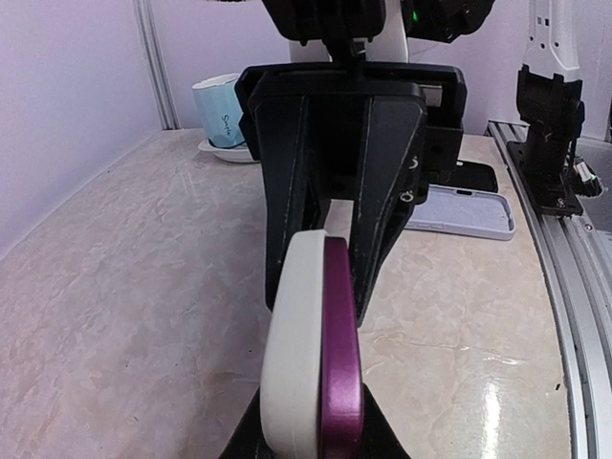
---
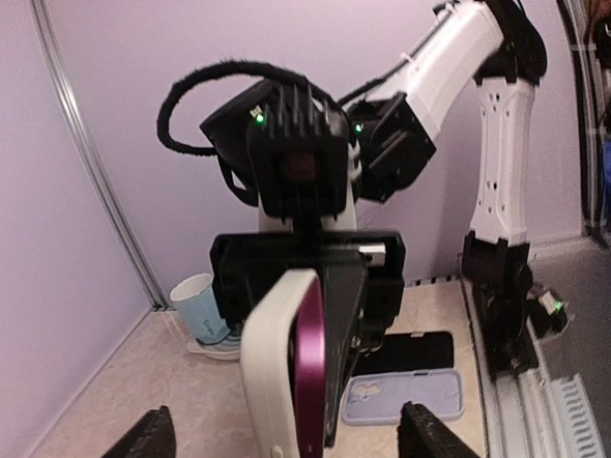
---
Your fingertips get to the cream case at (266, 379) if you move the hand 0.4 cm left, 2.6 cm up and 0.6 cm back.
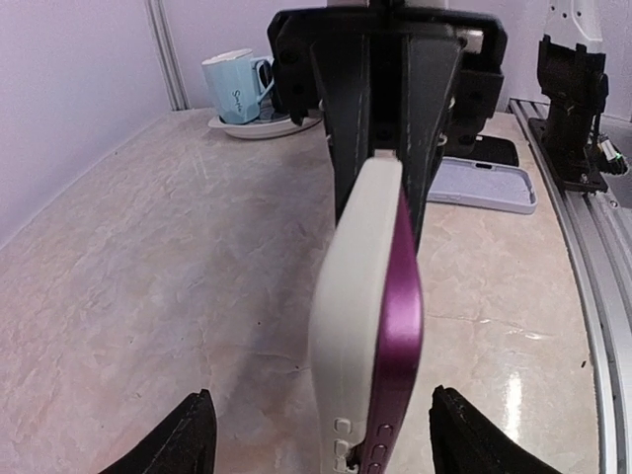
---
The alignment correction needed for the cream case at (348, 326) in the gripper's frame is 0.4 cm right and 4.8 cm up.
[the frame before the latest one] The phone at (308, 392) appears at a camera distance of 8.0 cm.
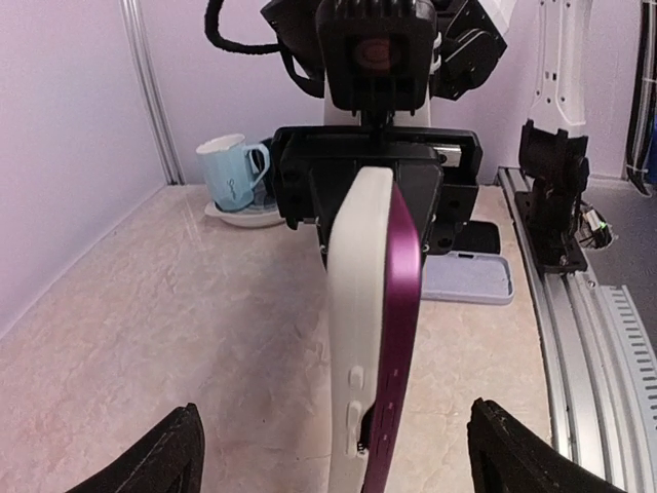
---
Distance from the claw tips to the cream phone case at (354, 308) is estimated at 4.2 cm.
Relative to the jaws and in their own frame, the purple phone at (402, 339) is 1.5 cm right, 3.4 cm up and 0.1 cm back.
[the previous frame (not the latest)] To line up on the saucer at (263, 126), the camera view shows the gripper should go up.
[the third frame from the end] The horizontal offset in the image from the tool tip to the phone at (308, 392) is 0.5 cm right.
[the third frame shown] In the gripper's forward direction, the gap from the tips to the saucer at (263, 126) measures 43.4 cm.
